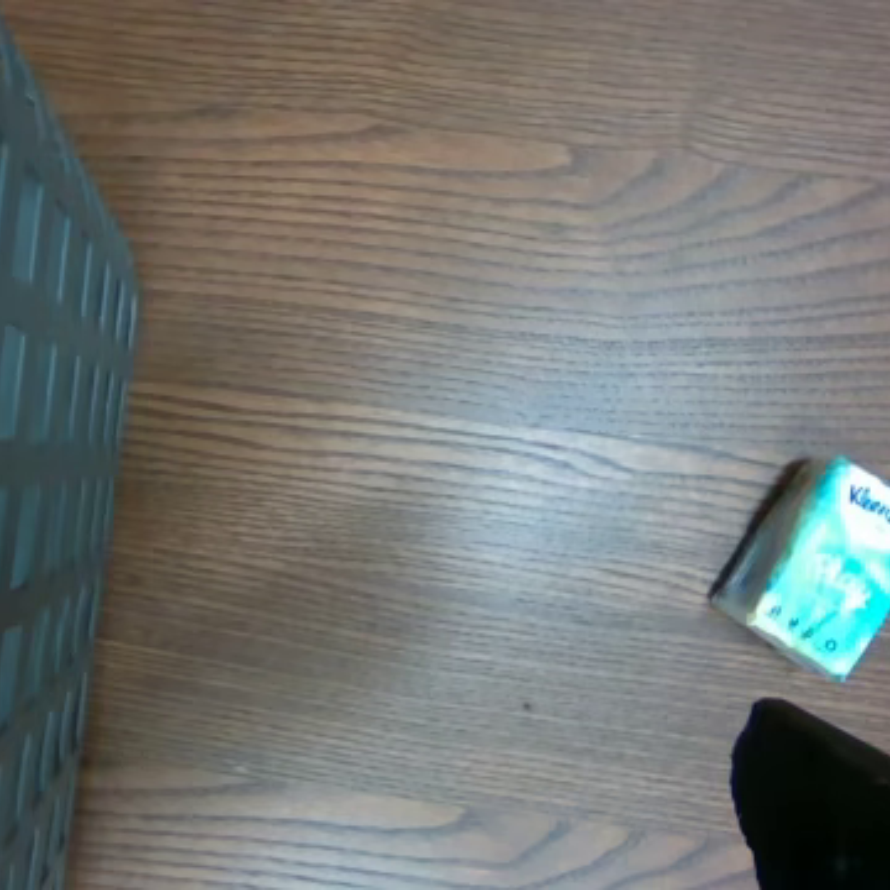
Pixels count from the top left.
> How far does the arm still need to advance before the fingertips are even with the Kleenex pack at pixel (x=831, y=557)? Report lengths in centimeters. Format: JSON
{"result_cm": 18.6}
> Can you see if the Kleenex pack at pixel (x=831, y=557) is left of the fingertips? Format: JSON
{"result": false}
